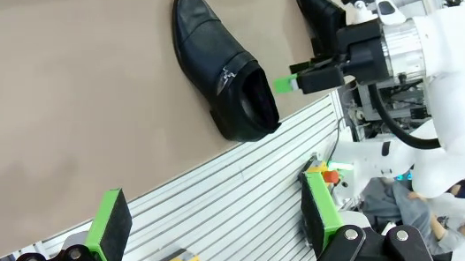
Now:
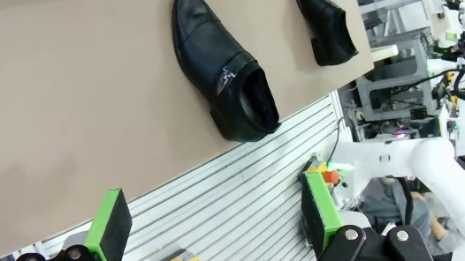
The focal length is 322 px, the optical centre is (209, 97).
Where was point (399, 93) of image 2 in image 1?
[399, 92]
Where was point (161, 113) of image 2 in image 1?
[161, 113]
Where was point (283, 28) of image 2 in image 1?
[283, 28]
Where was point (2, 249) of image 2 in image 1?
[2, 249]
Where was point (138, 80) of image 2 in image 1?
[138, 80]
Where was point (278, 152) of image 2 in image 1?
[278, 151]
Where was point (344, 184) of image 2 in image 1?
[344, 184]
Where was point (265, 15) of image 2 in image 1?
[265, 15]
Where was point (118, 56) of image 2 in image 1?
[117, 56]
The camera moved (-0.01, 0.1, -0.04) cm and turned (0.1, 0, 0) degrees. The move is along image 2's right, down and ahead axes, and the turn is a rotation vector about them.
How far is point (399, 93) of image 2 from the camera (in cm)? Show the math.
In image 1: (399, 92)
Lens distortion: too large to triangulate
Depth ≈ 234.2 cm
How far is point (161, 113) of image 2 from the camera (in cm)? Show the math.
In image 1: (161, 113)
Lens distortion: small
Corrected for the turn = (161, 113) rotated by (-0.1, 0, 0) degrees = (161, 114)
Shift in y = 114 - 113 = 1 px, too small to triangulate
Depth ≈ 48.7 cm
